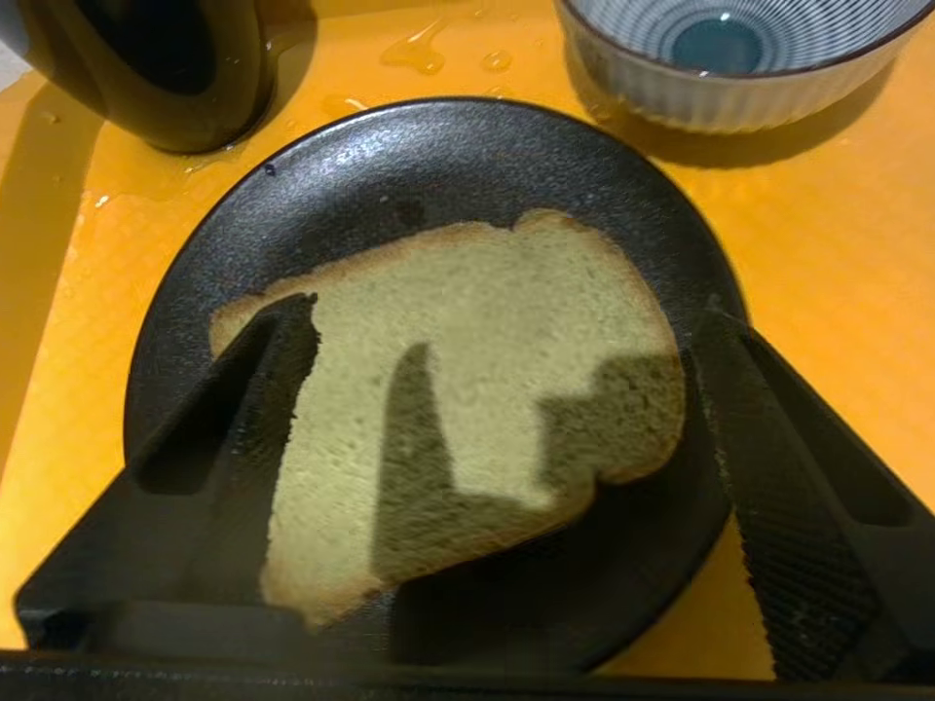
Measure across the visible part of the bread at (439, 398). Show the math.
True size ≈ 9.7 cm
Edges: (377, 248), (502, 548)
Size in the image = √((502 - 377)² + (548 - 248)²) = 325 px
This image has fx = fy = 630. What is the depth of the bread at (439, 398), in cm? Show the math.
Depth = focal length × true size / size in the image = 630 × 9.7 / 325 = 18.8 cm
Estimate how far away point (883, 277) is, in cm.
19.1
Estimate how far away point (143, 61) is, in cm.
21.1
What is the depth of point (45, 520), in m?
0.221
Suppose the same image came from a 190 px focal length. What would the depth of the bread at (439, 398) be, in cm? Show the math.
Depth = focal length × true size / size in the image = 190 × 9.7 / 325 = 5.7 cm
